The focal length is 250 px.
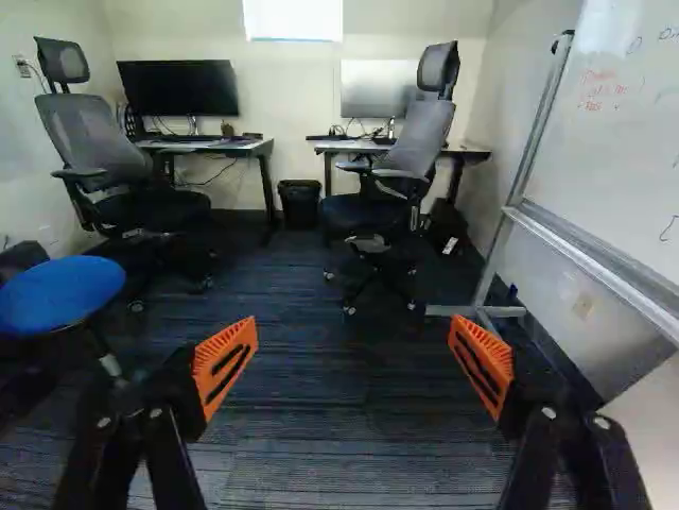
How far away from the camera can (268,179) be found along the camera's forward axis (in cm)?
224.4

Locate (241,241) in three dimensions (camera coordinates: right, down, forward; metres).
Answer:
(-0.898, -0.200, 2.120)

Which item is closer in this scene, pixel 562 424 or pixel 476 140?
pixel 562 424

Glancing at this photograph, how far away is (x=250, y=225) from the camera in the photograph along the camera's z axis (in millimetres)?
2344

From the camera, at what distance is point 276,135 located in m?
2.166

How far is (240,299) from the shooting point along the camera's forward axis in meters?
1.509

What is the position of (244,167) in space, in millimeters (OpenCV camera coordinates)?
(-950, -896, 2309)

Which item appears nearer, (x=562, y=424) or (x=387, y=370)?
(x=562, y=424)

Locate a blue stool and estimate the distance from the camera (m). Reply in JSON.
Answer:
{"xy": [61, 294], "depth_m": 0.670}

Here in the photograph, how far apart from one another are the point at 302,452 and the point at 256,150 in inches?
72.75

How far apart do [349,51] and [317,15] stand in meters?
0.296

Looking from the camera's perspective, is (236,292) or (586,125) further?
(236,292)

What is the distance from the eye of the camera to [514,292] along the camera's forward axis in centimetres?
148.4

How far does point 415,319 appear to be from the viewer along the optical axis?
1385 mm

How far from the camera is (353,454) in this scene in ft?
2.794

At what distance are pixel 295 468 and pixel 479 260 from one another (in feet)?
5.615

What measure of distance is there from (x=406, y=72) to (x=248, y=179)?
157.4 centimetres

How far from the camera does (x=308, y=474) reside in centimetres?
80.2

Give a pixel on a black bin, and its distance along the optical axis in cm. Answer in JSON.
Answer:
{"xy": [300, 202], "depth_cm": 223.7}
